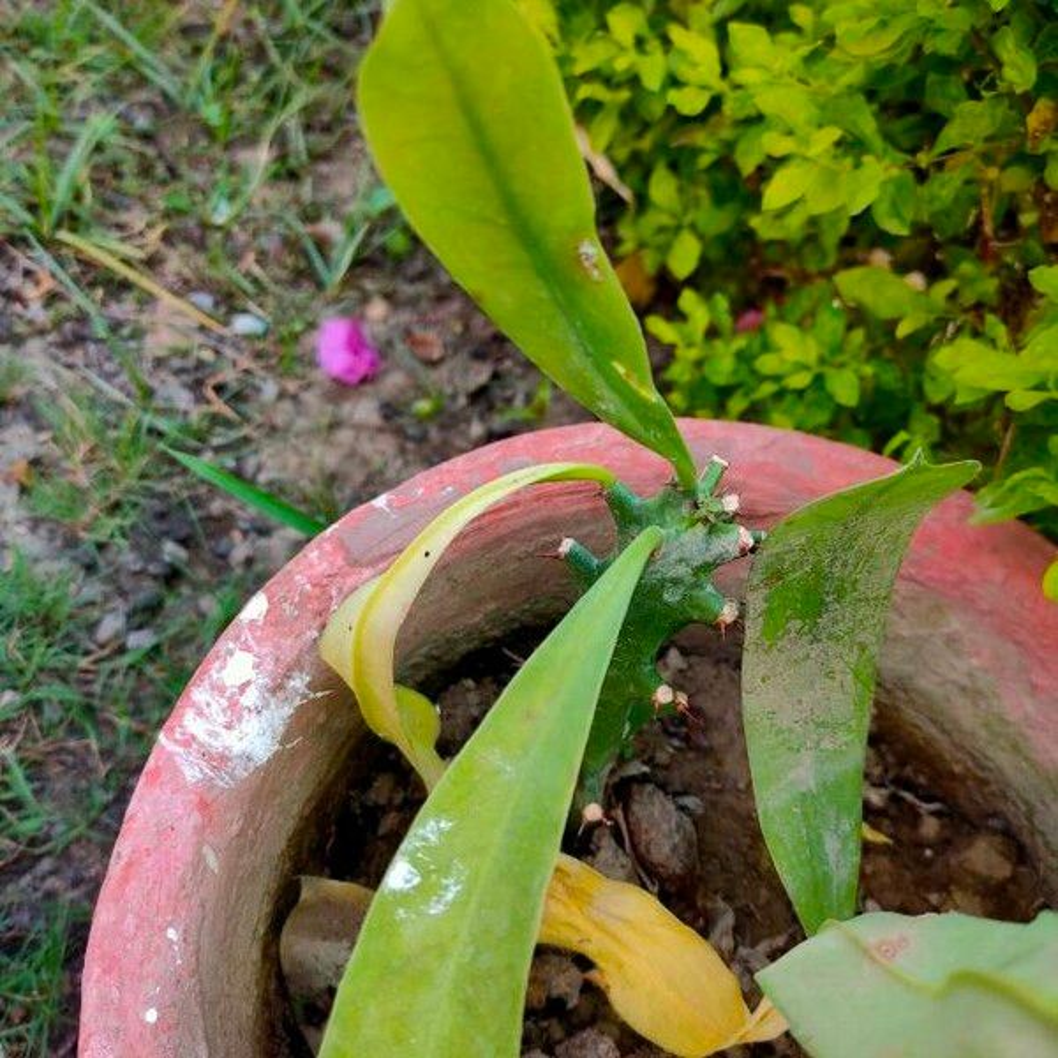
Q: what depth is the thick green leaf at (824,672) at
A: Roughly 21.0 in.
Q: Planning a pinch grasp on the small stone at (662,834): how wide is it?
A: Roughly 0.7 in.
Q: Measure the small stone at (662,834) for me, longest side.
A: Roughly 1.3 in.
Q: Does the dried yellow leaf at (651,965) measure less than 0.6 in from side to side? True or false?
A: False.
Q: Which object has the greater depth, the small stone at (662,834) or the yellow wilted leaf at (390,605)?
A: The small stone.
